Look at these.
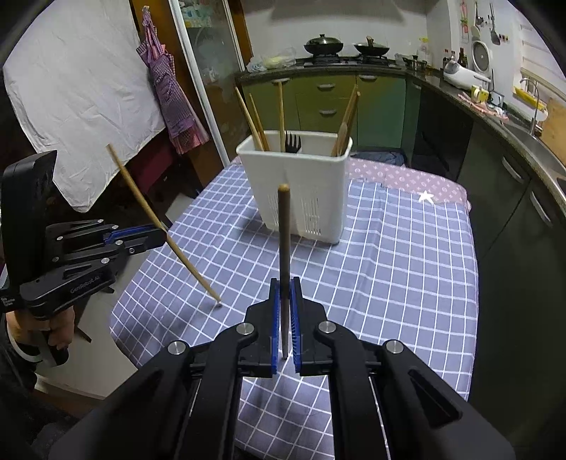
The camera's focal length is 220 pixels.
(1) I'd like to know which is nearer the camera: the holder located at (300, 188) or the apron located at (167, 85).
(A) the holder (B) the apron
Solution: (A)
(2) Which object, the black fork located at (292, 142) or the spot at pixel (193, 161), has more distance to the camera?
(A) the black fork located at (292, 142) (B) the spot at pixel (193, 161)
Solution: (B)
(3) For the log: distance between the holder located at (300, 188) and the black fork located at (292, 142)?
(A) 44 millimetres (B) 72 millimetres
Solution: (B)
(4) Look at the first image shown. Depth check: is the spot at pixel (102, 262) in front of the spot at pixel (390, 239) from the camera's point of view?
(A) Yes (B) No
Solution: (A)
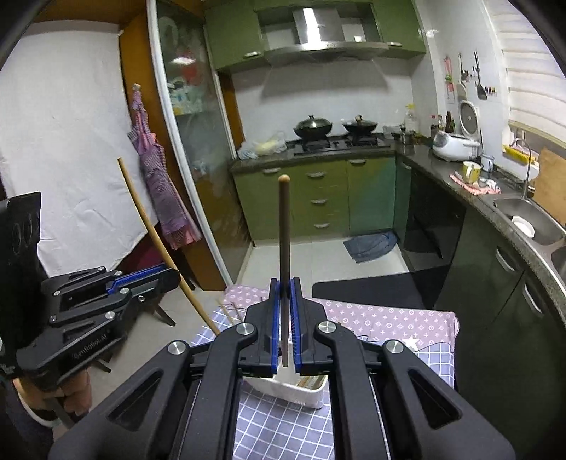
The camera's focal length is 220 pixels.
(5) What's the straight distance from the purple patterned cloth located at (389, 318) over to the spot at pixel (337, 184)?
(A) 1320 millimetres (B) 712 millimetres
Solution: (A)
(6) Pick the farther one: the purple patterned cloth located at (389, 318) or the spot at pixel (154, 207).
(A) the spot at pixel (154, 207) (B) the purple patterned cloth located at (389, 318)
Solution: (A)
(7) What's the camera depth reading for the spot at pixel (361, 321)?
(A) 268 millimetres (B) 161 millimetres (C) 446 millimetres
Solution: (C)
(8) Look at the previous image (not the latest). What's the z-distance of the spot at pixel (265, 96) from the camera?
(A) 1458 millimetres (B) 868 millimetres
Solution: (A)
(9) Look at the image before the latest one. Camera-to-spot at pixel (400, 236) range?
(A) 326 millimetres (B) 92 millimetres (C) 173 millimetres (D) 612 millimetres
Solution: (A)
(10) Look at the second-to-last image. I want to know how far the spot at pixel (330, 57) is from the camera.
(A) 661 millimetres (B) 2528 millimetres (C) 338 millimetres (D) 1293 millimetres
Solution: (D)
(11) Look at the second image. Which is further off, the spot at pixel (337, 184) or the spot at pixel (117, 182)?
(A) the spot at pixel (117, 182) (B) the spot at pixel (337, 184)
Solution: (B)
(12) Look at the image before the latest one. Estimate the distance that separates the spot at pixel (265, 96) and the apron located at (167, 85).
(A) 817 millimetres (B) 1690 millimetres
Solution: (A)
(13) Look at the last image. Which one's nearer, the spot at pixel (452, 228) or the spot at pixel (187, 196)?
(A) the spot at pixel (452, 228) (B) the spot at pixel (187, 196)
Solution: (A)
